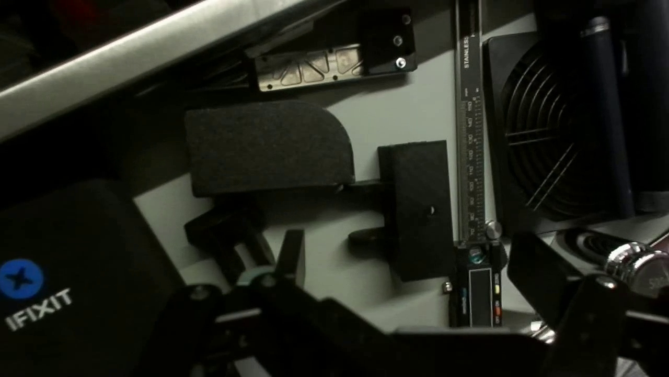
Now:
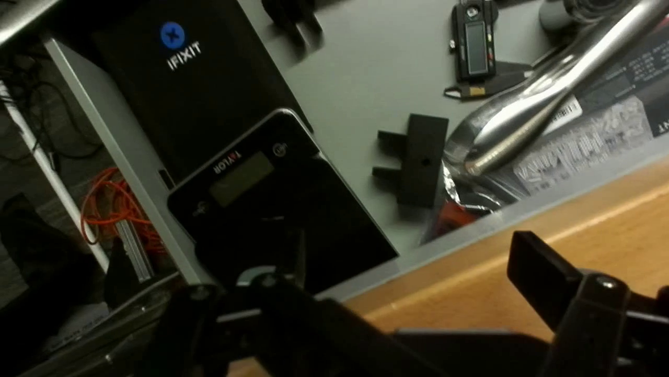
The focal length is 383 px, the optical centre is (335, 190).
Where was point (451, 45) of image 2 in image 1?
[447, 287]
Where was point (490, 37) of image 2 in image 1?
[497, 289]
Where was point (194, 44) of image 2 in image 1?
[61, 292]
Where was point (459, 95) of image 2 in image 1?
hidden
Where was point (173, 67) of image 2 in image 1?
[17, 326]
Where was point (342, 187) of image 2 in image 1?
out of view
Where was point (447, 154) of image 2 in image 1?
out of view
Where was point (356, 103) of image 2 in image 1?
hidden
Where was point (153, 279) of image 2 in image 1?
out of view
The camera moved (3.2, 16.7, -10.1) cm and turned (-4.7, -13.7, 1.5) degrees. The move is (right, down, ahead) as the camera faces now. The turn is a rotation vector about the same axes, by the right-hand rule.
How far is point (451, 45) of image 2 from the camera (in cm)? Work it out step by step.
Same point in image 1: (447, 287)
Lens distortion: small
With the camera's turn undone = (447, 287) rotated by (4.7, 13.7, -1.5) degrees = (555, 258)
Shift in y = 258 − 45 = 213 px
Pixels from centre = 258 − 190 = 68 px
Depth = (focal length × move down − pixels from centre × move ahead) ÷ shift = (383 × 16.7 − 68 × (-10.1)) ÷ 213 = (6396.1 − (-686.8)) ÷ 213 = 7082.9 ÷ 213 = 33.3 cm
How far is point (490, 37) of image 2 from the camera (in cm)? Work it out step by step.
Same point in image 1: (497, 289)
Lens distortion: small
With the camera's turn undone = (497, 289) rotated by (4.7, 13.7, -1.5) degrees = (618, 262)
Shift in y = 262 − 37 = 225 px
Pixels from centre = 262 − 190 = 72 px
Depth = (focal length × move down − pixels from centre × move ahead) ÷ shift = (383 × 16.7 − 72 × (-10.1)) ÷ 225 = (6396.1 − (-727.2)) ÷ 225 = 7123.3 ÷ 225 = 31.7 cm
